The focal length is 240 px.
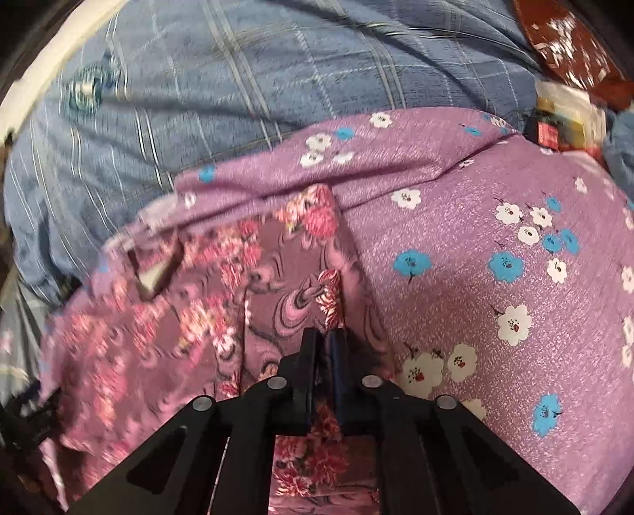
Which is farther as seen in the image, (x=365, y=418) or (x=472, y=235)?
(x=472, y=235)

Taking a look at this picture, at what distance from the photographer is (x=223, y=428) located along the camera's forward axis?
6.0 cm

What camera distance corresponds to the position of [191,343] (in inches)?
5.41

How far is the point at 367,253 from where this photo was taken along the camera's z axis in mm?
158

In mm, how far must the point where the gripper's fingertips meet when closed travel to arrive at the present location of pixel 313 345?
29

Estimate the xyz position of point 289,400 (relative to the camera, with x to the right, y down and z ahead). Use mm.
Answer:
(-11, 44, 74)

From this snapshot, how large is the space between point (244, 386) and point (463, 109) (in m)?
0.35

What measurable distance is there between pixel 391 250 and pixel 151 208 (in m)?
0.28

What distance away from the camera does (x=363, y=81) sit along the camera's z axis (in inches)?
8.11

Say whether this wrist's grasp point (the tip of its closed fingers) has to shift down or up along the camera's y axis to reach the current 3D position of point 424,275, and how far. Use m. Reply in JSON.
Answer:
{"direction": "up", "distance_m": 0.034}

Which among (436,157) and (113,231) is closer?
(436,157)

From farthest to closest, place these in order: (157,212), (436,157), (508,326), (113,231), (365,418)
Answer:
1. (113,231)
2. (157,212)
3. (436,157)
4. (508,326)
5. (365,418)

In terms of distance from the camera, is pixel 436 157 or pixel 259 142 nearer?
pixel 436 157

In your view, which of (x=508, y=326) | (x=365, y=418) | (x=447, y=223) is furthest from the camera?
(x=447, y=223)

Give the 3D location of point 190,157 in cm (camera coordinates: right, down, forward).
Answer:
(-15.8, -13.7, 23.9)

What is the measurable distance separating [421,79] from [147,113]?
336 millimetres

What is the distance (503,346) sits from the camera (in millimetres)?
98

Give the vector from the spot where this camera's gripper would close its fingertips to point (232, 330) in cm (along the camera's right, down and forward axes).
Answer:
(-5.3, -0.1, 0.4)

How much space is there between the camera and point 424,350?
11.2 centimetres

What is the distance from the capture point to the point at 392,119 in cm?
20.7

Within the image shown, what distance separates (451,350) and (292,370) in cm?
8.0

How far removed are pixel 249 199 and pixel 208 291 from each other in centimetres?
10.4

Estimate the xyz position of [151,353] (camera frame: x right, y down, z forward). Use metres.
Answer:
(-0.123, 0.060, 0.137)

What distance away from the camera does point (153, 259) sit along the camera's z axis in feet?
0.74

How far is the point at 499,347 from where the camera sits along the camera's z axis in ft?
0.32

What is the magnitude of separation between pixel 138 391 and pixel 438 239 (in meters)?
0.24

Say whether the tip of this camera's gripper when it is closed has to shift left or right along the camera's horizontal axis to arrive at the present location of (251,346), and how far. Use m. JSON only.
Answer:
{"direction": "left", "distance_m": 0.039}
